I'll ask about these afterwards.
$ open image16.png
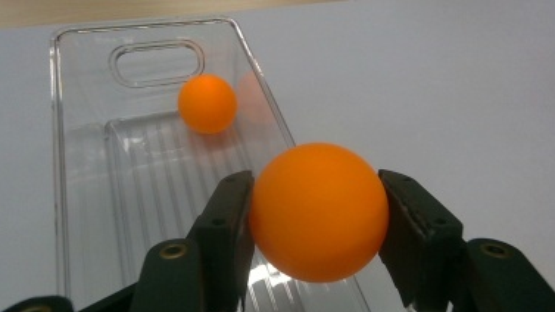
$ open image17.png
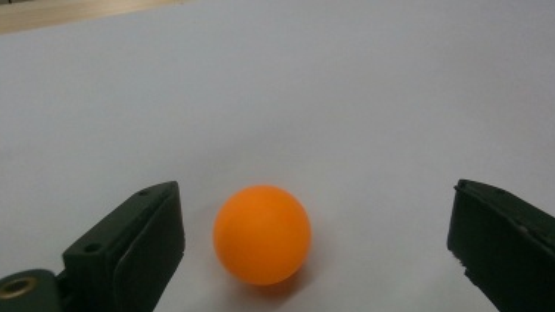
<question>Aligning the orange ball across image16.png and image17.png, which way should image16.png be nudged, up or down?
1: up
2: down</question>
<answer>2</answer>
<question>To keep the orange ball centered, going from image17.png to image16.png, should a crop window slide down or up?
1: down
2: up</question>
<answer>2</answer>
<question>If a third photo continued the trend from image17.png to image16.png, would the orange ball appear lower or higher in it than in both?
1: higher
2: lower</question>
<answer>1</answer>
